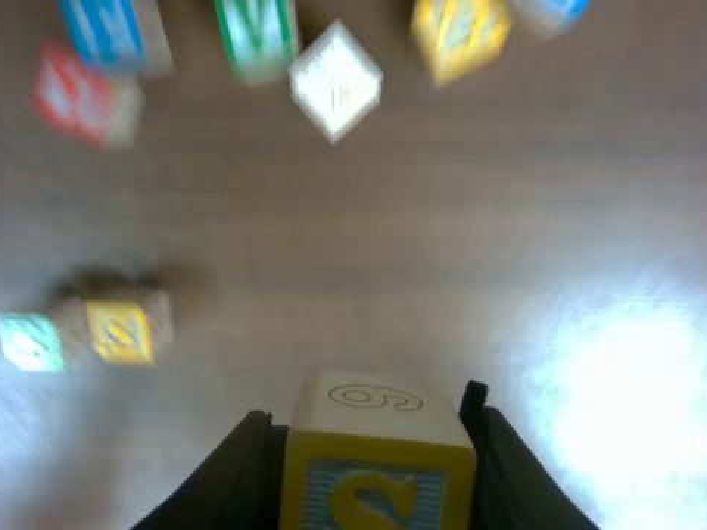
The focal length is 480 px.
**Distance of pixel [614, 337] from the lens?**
11.3 inches

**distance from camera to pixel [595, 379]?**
11.6 inches

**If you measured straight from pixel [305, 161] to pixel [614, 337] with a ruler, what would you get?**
8.3 inches

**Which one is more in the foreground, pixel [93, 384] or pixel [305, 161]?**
pixel [305, 161]

